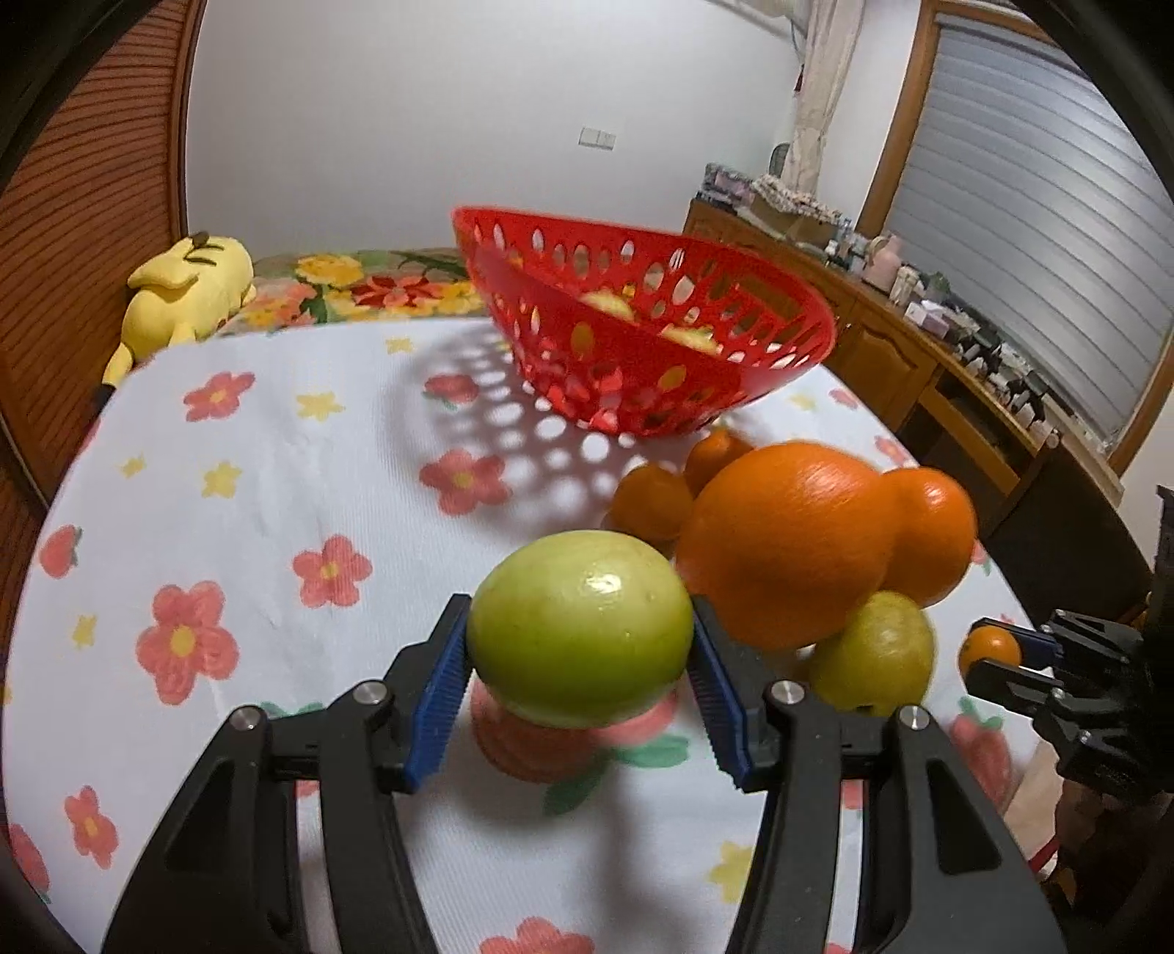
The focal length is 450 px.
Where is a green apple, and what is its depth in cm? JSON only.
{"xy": [580, 624], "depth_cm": 9.1}
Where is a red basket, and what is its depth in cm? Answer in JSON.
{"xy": [605, 372], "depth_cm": 19.7}
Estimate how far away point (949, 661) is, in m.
0.19
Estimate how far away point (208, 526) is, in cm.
15.3
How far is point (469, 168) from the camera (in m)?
1.54
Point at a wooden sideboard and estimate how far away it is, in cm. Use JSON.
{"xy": [902, 372], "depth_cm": 112.4}
